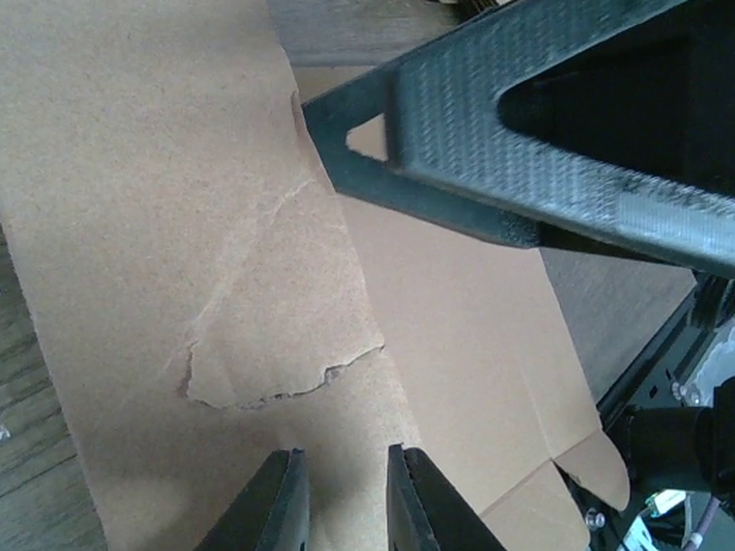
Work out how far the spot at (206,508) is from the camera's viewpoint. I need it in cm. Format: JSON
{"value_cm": 9}

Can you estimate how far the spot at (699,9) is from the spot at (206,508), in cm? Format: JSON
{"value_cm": 12}

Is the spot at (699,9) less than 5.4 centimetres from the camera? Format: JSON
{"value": false}

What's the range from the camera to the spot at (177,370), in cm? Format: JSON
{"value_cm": 9}

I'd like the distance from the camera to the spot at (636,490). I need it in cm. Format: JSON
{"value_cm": 44}

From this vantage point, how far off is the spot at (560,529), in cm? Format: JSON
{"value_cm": 38}

